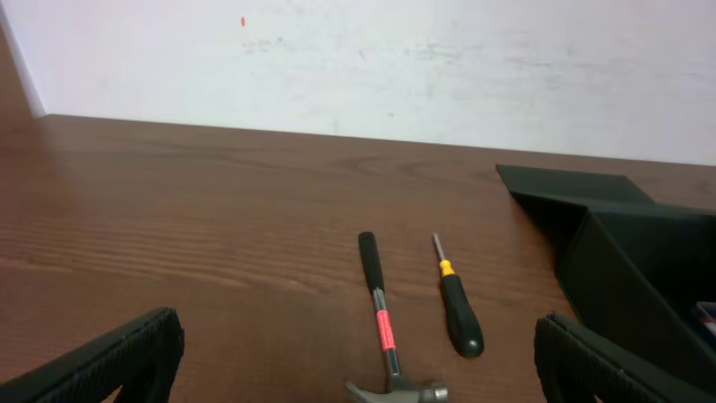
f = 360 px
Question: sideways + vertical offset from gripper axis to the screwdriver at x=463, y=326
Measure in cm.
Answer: You'd move 8.0 centimeters to the right and 13.7 centimeters down.

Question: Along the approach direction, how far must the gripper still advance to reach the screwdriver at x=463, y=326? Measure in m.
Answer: Close to 0.138 meters.

